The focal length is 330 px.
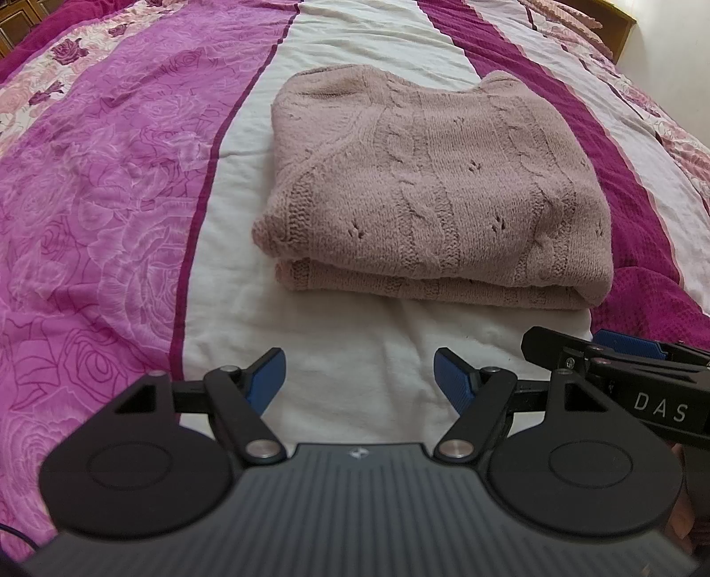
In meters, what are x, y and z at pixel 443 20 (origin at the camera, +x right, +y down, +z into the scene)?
(0.186, -0.563, 0.559)

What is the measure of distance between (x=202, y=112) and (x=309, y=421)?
0.311 m

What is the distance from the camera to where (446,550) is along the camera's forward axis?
0.035 m

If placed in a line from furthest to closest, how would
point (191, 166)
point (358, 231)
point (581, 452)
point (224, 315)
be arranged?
point (191, 166)
point (224, 315)
point (358, 231)
point (581, 452)

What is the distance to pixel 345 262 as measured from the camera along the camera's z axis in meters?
0.155

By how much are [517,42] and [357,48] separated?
44.3cm

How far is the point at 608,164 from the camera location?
0.303 meters

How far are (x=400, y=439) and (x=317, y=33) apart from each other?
576 mm

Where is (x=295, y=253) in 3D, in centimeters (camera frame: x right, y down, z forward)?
(-2.9, -0.9, 14.8)

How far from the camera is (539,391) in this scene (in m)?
0.085

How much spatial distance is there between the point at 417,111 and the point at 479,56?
34.3 cm

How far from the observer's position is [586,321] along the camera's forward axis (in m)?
0.198

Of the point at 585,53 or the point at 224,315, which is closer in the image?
the point at 224,315

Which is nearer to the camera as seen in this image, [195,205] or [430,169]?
[430,169]

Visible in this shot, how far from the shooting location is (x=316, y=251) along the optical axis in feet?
0.486

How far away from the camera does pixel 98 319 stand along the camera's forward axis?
0.159m

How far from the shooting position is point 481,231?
159 millimetres

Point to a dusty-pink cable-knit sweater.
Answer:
(435,195)
